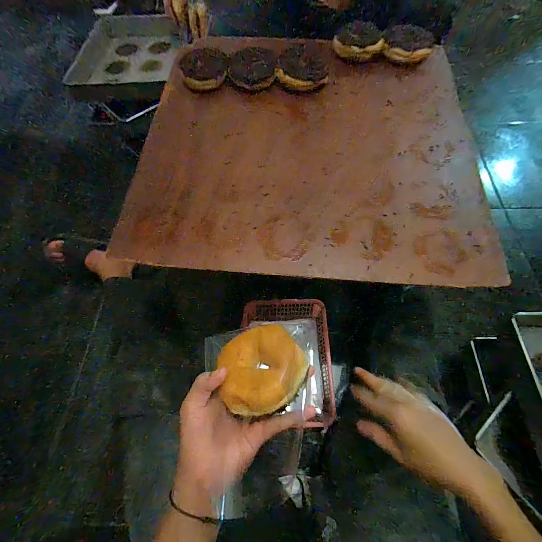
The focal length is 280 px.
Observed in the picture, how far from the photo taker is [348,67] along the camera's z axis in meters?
0.577

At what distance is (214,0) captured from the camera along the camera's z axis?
49.7cm

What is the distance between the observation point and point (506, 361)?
0.544 meters

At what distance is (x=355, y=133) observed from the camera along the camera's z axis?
0.521m

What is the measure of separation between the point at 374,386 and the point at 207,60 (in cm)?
61.9

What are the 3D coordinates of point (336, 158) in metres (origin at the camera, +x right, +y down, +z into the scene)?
(0.113, -0.195, 0.490)

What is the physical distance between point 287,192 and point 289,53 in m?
0.309

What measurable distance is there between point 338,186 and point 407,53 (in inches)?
14.37

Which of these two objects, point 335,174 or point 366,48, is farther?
point 366,48

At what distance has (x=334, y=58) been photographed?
57.4 centimetres

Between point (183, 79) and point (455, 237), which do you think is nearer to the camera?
point (455, 237)

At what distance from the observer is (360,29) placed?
0.567m

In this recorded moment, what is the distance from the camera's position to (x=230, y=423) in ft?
0.844

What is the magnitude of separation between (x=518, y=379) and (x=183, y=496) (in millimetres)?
603

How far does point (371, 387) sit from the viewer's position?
368 mm

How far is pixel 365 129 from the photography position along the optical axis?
20.62 inches

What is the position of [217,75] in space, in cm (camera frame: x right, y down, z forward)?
(-10.3, -37.4, 53.8)

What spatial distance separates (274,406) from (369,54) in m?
0.688

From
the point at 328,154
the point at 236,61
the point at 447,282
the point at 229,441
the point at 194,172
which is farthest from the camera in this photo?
the point at 236,61

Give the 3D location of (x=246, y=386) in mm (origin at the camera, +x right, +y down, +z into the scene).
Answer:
(-23, 110, 268)

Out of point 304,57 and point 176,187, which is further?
point 304,57

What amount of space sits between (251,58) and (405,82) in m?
0.312

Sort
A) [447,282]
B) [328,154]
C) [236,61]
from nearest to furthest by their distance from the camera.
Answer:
1. [447,282]
2. [328,154]
3. [236,61]
